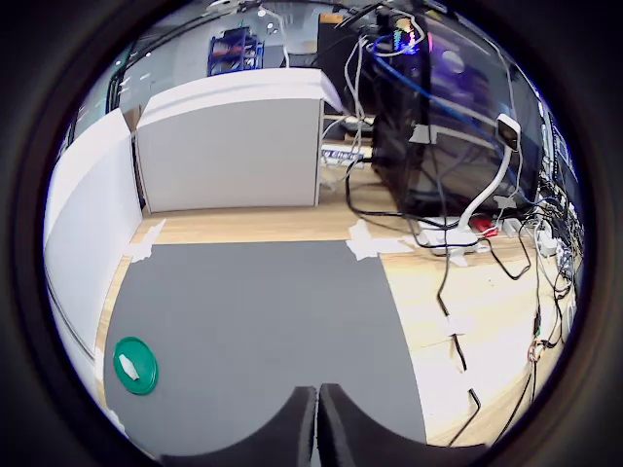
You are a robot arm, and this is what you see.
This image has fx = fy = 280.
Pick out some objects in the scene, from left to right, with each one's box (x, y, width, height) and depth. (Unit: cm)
- green round plate: [113, 337, 46, 58], 21.1 cm
- small white object: [119, 354, 20, 26], 18.0 cm
- small white object: [125, 219, 41, 44], 36.8 cm
- blue metal rack: [207, 27, 57, 49], 351.0 cm
- small white object: [346, 220, 32, 41], 39.9 cm
- small white object: [373, 238, 40, 16], 39.9 cm
- small white object: [409, 124, 22, 20], 36.0 cm
- white desk camera stand: [419, 114, 102, 142], 25.1 cm
- small white object: [447, 315, 28, 22], 27.7 cm
- small white object: [450, 248, 18, 20], 37.9 cm
- small white object: [459, 371, 15, 20], 21.4 cm
- red object: [471, 218, 27, 19], 45.1 cm
- small white object: [493, 196, 24, 13], 45.3 cm
- small white object: [502, 218, 19, 19], 43.9 cm

